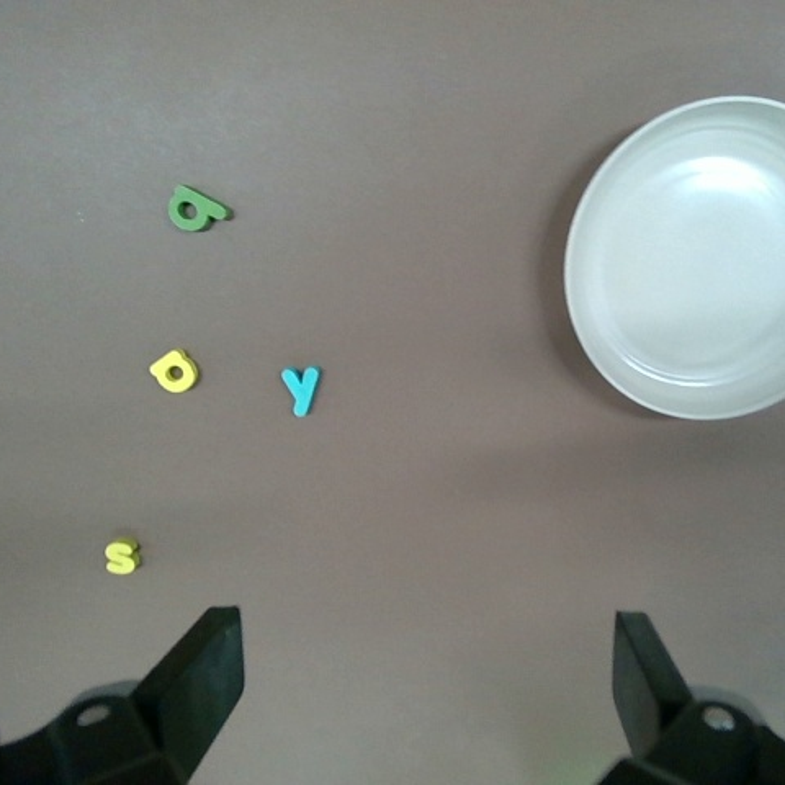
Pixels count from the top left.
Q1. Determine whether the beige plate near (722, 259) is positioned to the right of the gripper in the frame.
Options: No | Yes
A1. Yes

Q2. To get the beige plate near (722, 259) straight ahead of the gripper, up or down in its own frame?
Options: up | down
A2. up

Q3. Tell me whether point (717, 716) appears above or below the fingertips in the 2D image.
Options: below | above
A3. below

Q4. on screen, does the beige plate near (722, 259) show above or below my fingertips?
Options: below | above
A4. above

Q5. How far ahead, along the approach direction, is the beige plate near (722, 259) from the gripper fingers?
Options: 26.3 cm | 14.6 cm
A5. 26.3 cm

